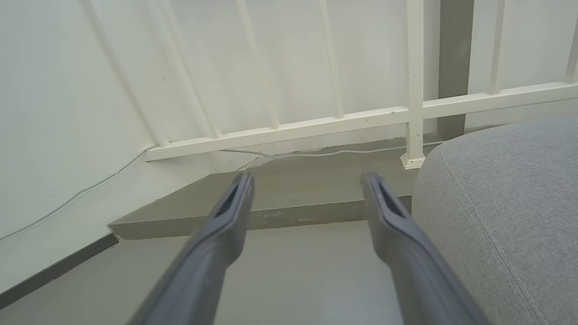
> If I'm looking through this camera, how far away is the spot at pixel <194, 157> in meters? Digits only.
1.024
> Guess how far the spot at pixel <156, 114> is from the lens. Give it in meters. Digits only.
0.887
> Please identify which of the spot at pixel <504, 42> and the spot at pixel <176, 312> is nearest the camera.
spot at pixel <176, 312>
